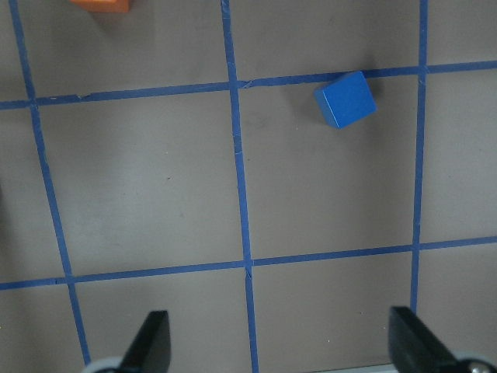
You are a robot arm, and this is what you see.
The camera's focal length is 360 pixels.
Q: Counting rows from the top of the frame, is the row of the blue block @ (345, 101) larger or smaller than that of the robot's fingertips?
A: smaller
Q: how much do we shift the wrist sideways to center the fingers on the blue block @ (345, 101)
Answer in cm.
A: right by 9.3 cm
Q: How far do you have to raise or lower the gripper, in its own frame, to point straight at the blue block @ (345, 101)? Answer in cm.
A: up by 12.8 cm
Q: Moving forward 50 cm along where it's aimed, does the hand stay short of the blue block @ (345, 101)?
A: no
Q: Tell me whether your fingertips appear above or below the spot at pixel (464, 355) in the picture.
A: above
